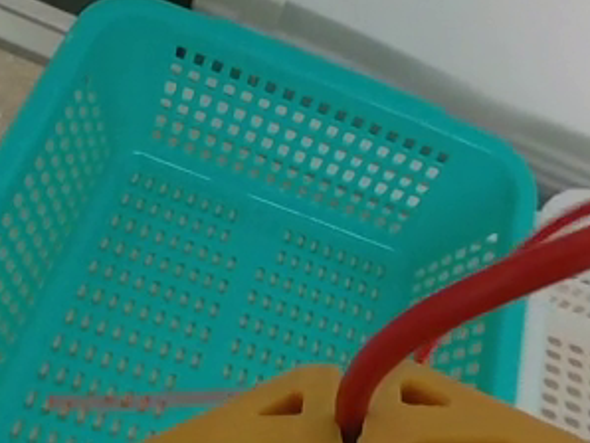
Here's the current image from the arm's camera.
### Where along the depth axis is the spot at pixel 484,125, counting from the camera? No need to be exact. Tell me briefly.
The spot at pixel 484,125 sits about 0.59 m away.

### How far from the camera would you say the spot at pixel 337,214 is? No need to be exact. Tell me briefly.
Its depth is about 0.49 m.

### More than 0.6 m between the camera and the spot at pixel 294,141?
No.

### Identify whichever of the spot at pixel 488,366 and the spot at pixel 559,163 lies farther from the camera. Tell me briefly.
The more distant is the spot at pixel 559,163.

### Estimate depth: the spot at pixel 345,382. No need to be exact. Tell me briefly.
I'd say 0.08 m.

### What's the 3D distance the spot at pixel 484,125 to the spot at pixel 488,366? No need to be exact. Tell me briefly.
It comes to 0.25 m.

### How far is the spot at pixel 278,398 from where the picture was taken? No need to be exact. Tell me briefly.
The depth is 0.09 m.

